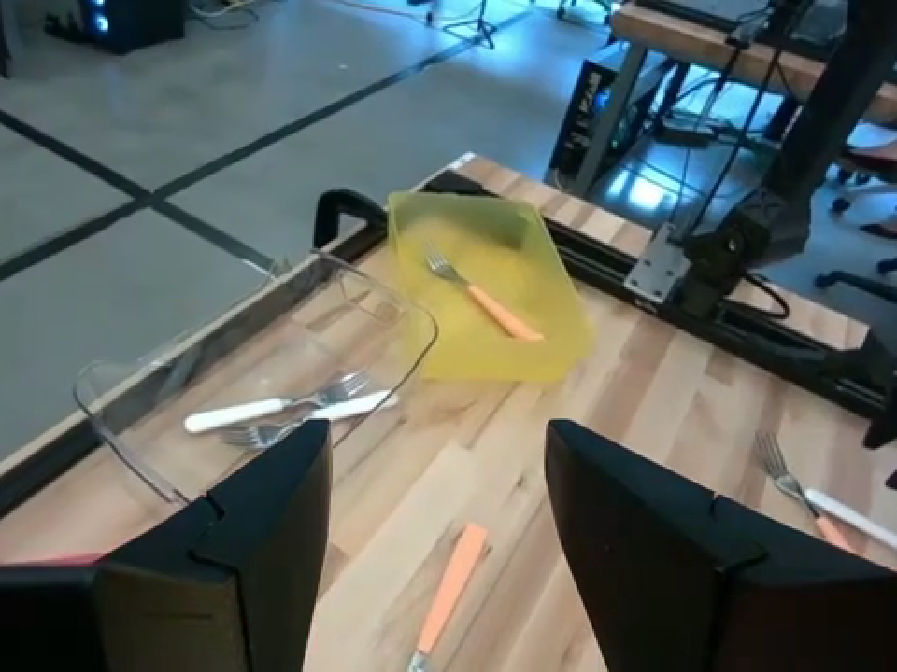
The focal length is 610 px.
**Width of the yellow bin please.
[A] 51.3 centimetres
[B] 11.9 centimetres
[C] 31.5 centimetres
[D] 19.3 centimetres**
D

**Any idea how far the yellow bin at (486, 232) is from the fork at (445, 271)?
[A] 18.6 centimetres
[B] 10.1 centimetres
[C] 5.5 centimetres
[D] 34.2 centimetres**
B

